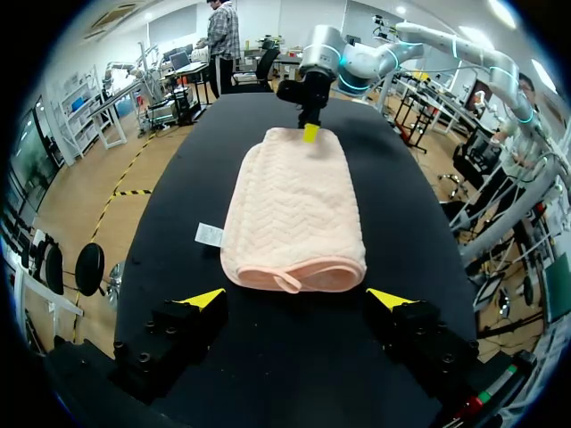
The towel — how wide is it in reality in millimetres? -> It measures about 213mm.
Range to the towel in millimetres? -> That's 271mm.
